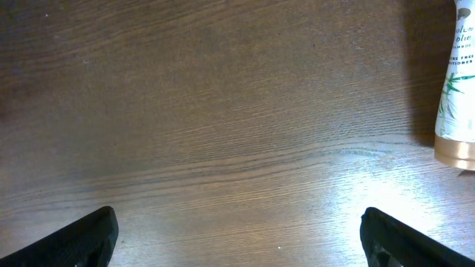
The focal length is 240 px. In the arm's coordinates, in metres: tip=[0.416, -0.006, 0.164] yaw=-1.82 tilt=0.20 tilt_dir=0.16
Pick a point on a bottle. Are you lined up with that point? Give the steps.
Bottle: at (454, 147)
Spot straight below the gripper: (248, 127)
Error right in the image ≈ 0.182 m
Error up in the image ≈ -0.006 m
Image right, in the arm's axes = (cos(yaw), sin(yaw)) = (cos(-1.82), sin(-1.82)) = (-0.247, -0.969)
Image up, in the arm's axes = (-sin(yaw), cos(yaw)) = (0.969, -0.247)
Move = error right × image right + error up × image up = 0.182 × (-0.247, -0.969) + (-0.006) × (0.969, -0.247) = (-0.051, -0.175) m
Goal = tip + move = (0.416, -0.006) + (-0.051, -0.175) = (0.365, -0.181) m
Distance to move = √((-0.051)² + (-0.175)²) = 0.182 m
Lined up (within 0.02 m)? 0.182 ≥ 0.02, so no
